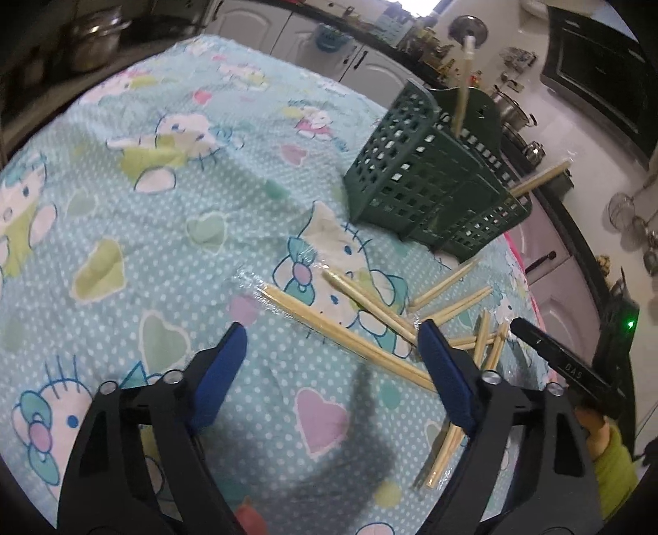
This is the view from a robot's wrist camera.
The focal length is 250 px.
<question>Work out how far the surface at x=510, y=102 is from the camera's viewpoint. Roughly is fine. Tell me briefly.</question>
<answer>Close to 79cm.</answer>
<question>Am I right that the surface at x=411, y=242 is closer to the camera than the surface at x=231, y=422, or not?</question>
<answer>No.</answer>
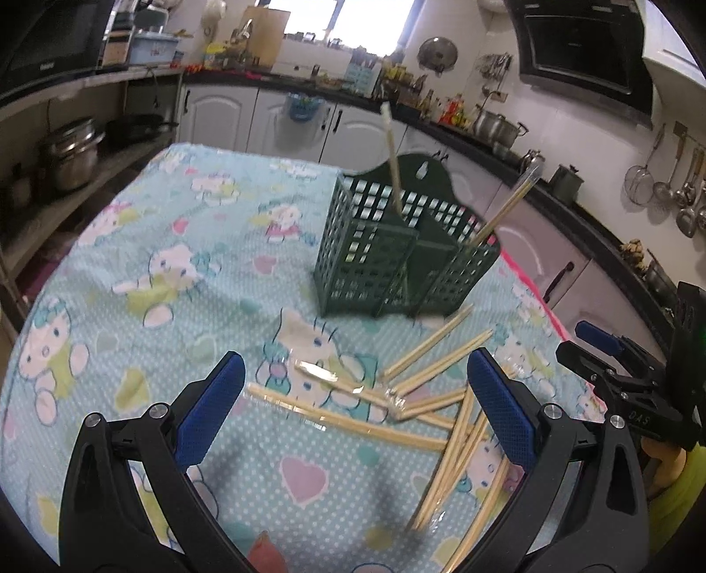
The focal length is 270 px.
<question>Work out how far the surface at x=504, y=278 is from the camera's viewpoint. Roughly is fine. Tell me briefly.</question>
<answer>Close to 46cm.</answer>
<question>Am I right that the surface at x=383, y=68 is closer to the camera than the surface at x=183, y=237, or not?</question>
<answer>No.</answer>
